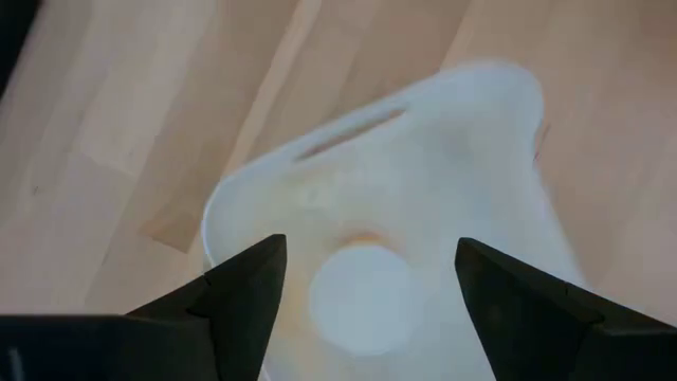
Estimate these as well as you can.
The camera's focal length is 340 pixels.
Which is farther from the spot the photo was taken from, the orange bottle near [362, 300] or the surface at [494, 329]?
=> Out of the orange bottle near [362, 300] and the surface at [494, 329], the one further from the camera is the orange bottle near [362, 300].
So which is further, the surface at [254, 309] or the surface at [37, 151]?
=> Of the two, the surface at [254, 309] and the surface at [37, 151], the farther is the surface at [37, 151].
Please give distance of the surface at [328, 199] from the orange bottle near [362, 300]. [cm]
=> Straight-line distance, the surface at [328, 199] to the orange bottle near [362, 300]: 6.3 cm.
What depth does the camera see the surface at [196, 100] at? [cm]
=> The camera depth at the surface at [196, 100] is 20.6 cm.
